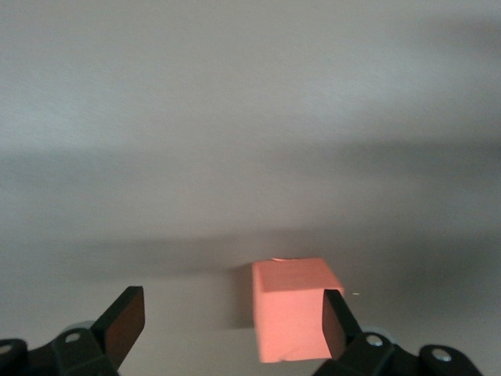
For alignment with the orange block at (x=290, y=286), is a left correction of the hand required?
[1] Yes
[2] No
2
find the forward offset of the orange block from the fingertips along the gripper's axis
[1] 38mm
[2] 58mm
2
